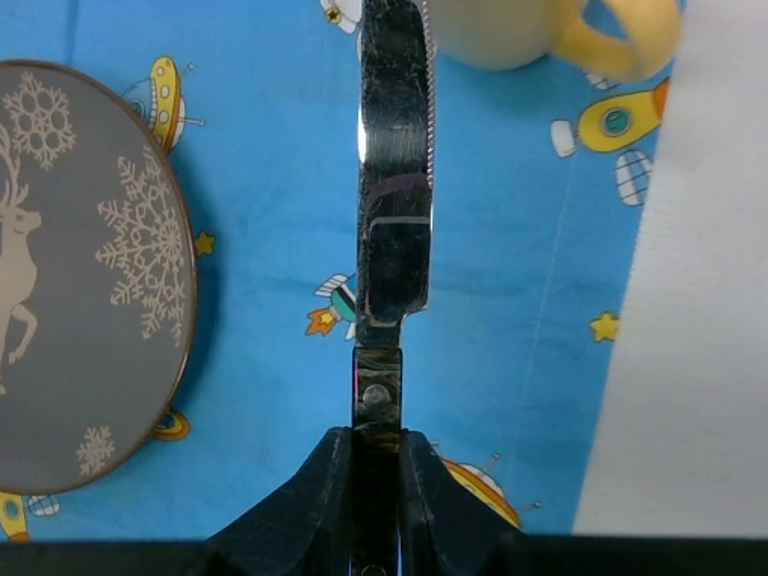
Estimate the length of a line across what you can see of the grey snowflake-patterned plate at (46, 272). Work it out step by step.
Real size ≈ 20.8 cm
Edges: (46, 64), (46, 492)
Size in the image = 492 - 64 = 428 px
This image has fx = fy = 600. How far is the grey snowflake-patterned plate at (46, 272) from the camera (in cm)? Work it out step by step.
Distance = focal length × real size / size in the image = 600 × 20.8 / 428 = 29.2 cm
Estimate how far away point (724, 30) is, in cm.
21.9
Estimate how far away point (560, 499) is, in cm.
24.7
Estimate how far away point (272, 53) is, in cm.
26.6
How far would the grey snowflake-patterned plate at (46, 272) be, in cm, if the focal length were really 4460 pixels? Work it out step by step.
Distance = focal length × real size / size in the image = 4460 × 20.8 / 428 = 216.7 cm
